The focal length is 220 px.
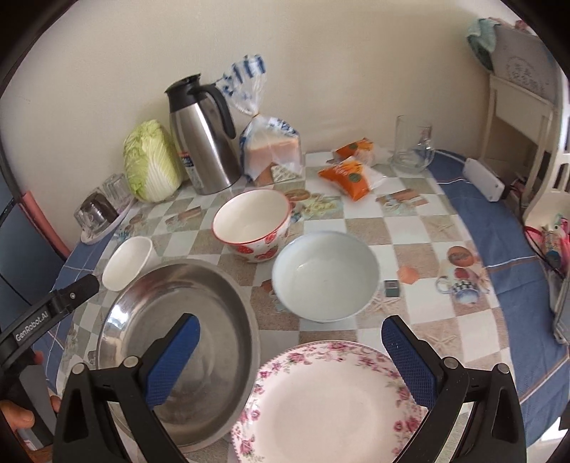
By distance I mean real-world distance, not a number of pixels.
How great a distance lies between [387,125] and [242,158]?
14.58 inches

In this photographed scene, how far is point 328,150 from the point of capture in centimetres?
51.1

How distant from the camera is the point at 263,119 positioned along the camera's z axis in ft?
1.199

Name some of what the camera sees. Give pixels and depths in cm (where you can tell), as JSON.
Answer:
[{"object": "white squarish bowl", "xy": [127, 264], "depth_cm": 32.6}, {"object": "wide steel basin", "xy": [221, 349], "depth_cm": 21.3}, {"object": "strawberry-patterned bowl", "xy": [253, 223], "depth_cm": 35.8}, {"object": "white power strip", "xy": [485, 180]}, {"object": "pale round bowl", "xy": [326, 276], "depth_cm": 26.0}, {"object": "floral-rimmed plate", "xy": [328, 402], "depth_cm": 18.1}]

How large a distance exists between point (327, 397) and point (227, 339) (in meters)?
0.123

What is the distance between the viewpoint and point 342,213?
1.163ft

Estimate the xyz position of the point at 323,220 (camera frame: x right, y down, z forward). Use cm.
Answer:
(5.7, -5.0, 35.2)

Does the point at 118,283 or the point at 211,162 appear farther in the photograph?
the point at 211,162

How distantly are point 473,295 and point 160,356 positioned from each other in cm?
33.5

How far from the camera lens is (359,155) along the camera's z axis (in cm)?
41.8

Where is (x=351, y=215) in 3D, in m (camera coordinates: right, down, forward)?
(0.104, -0.058, 0.348)

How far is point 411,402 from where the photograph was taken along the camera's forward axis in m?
0.145

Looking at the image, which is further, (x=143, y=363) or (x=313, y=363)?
(x=313, y=363)

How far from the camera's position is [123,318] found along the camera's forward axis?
0.231 meters

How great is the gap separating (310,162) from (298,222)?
8.21 inches

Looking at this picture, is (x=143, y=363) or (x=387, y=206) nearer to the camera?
(x=143, y=363)

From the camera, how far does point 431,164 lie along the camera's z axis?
415 mm

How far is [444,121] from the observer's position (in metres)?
0.392
